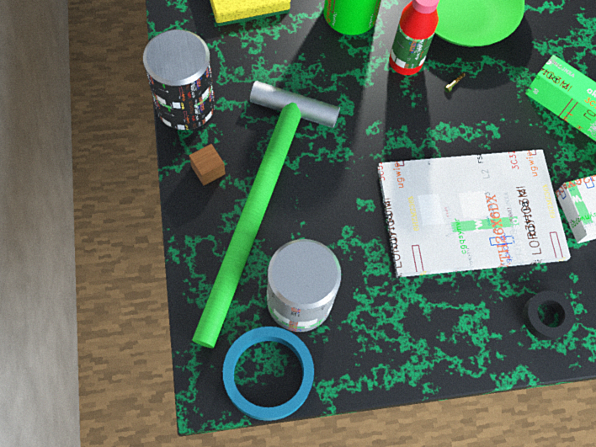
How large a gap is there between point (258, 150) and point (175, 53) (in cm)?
15.8

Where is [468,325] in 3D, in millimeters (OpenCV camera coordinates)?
(196, 117, 826)

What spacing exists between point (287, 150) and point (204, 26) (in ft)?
0.715

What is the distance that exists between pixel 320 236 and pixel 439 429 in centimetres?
76.2

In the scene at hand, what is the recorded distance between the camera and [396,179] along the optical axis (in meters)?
0.876

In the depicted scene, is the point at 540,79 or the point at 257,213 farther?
the point at 540,79

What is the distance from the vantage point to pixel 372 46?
95.7 centimetres

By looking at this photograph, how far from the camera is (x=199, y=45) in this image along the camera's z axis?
32.05 inches

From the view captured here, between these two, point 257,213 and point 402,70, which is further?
point 402,70

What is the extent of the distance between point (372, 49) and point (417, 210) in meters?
0.238

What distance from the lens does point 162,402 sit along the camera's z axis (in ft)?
4.737

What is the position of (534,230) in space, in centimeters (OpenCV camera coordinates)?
(28.4, 0.8, 86.0)

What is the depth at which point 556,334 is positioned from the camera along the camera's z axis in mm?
807

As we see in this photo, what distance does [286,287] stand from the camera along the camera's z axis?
718 mm

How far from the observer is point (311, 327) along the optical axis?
796mm

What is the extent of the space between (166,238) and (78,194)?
82.2cm

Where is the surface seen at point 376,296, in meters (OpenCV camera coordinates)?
(0.091, 0.085, 0.833)

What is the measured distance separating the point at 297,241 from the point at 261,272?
0.115 m

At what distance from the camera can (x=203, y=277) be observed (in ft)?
2.727

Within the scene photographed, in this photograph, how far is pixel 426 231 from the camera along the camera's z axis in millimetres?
853
